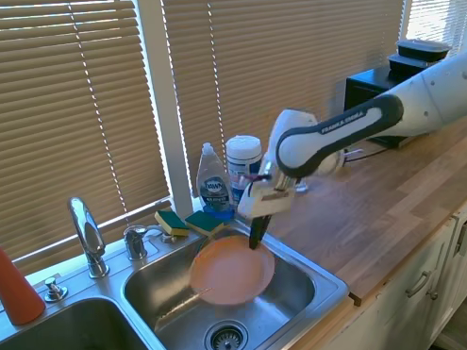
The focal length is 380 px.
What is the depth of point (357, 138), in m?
0.695
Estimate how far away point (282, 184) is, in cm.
88.3
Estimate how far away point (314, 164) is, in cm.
72.9
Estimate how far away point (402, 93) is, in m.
0.682
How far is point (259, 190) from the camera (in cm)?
82.2
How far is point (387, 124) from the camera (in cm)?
67.6
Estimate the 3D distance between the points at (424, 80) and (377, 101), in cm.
9.0
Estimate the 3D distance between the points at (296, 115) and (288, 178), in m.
0.144
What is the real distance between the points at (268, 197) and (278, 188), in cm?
3.4
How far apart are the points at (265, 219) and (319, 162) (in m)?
0.252
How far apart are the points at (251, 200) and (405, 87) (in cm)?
38.4
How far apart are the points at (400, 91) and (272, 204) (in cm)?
38.4
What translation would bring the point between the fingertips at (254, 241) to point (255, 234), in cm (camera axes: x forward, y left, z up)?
-1.5, -0.3, 1.9
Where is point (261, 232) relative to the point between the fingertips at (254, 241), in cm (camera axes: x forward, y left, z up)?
-1.1, -1.9, 2.3
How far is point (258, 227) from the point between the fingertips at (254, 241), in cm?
4.6
